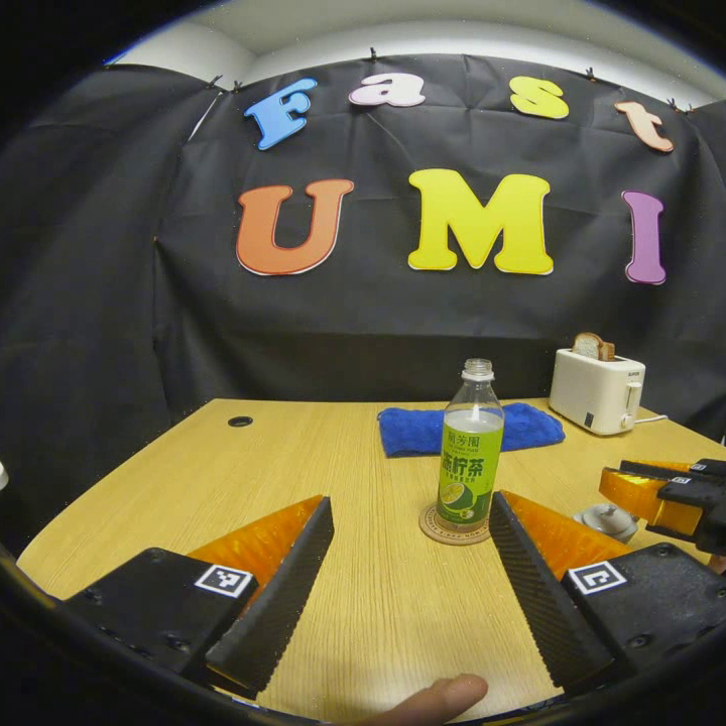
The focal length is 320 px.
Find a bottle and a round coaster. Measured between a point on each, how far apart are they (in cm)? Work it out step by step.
Bottle: pixel (473, 411), depth ≈ 27.8 cm
Round coaster: pixel (455, 537), depth ≈ 29.4 cm
Gap in the image plane ≈ 15.9 cm
Depth gap = 29.4 - 27.8 = 1.6 cm
Total distance = √(gap in the image plane² + depth gap²) = √(15.9² + 1.6²) = 16.0 cm
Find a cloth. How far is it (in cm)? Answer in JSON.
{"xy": [410, 427], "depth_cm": 55.0}
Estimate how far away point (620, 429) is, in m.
0.518
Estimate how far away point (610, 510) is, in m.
0.239
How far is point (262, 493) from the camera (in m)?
0.351
